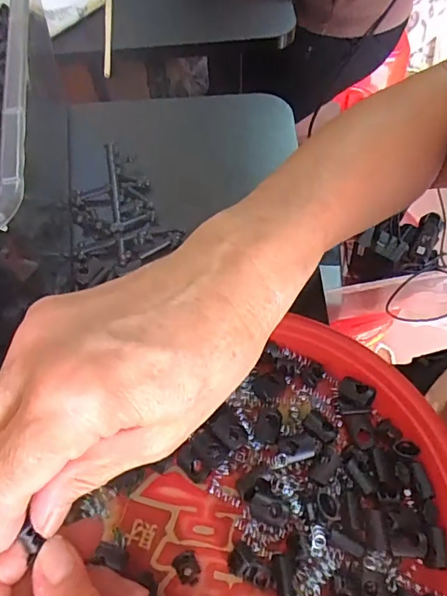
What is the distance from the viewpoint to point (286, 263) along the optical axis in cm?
18.0

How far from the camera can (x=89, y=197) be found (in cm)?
37.1

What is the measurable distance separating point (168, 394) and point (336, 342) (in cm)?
16.0

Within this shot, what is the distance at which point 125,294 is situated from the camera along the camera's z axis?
159 mm

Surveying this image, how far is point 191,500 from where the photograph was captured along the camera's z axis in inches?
10.38

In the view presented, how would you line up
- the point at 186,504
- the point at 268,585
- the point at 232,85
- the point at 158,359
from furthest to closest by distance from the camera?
the point at 232,85, the point at 186,504, the point at 268,585, the point at 158,359

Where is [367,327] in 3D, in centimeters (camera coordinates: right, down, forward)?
(26.0, 5.4, 83.4)

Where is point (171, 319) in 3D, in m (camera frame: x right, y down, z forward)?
(-0.017, 0.007, 0.154)

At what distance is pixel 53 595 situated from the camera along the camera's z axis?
170 millimetres

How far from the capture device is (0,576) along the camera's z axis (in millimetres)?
171

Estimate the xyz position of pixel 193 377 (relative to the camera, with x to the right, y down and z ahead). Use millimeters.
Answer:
(-10, 26, 153)

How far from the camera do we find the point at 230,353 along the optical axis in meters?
0.16

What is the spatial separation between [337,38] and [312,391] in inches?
28.30

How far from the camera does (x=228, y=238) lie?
18.1cm

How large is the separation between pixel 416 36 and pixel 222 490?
177.6 centimetres

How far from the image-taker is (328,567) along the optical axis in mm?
238

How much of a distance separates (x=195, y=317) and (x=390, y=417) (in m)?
0.17

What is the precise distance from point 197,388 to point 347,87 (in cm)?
92.4

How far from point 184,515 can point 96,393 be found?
15.8 centimetres

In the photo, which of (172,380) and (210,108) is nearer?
(172,380)

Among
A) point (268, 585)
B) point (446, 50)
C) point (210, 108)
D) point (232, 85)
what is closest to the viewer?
point (268, 585)

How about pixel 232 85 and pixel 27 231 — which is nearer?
pixel 27 231
